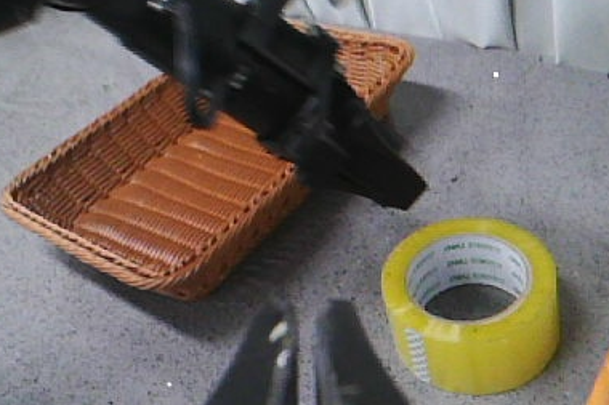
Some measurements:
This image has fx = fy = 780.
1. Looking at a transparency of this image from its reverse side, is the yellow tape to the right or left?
left
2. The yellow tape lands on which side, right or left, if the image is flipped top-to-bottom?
right
